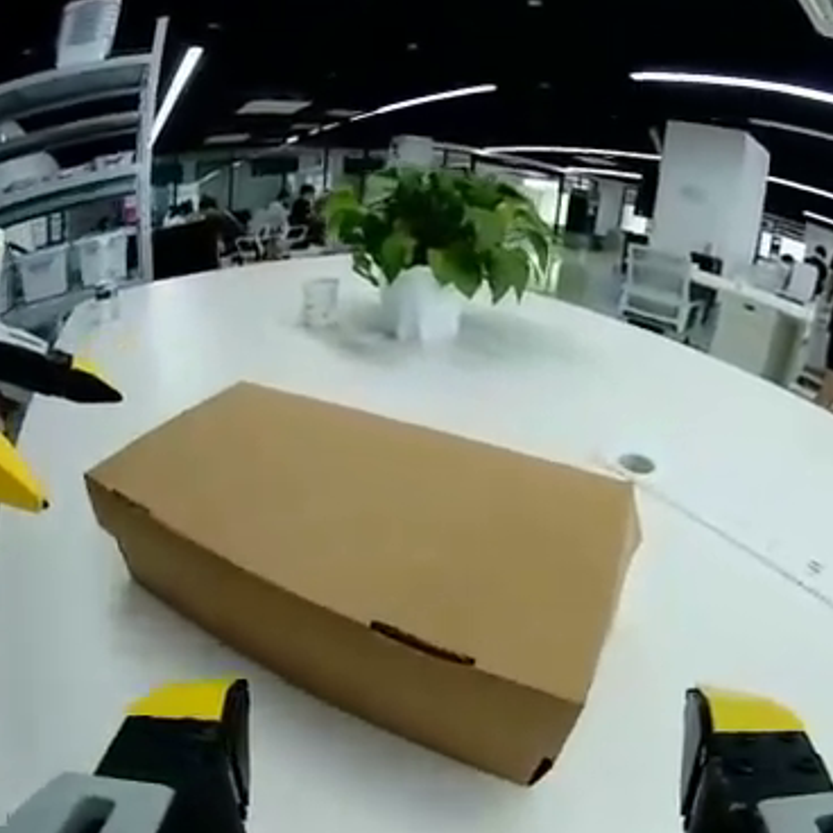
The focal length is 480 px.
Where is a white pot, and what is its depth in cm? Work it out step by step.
Pixel: (422, 306)
Endpoints: (383, 305), (460, 305)
Span in pixels = 460 - 383 = 77 px
Actual span ≈ 12.8 cm
Distance from the camera = focal length × actual span / span in pixels = 480 × 12.8 / 77 = 79.8 cm
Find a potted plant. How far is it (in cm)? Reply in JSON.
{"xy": [435, 234], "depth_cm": 64.0}
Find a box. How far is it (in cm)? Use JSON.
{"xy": [426, 578], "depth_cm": 18.9}
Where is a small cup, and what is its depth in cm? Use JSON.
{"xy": [320, 295], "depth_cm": 79.3}
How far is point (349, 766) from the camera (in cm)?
19.4
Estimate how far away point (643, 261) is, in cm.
293.7
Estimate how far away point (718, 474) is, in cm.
47.6
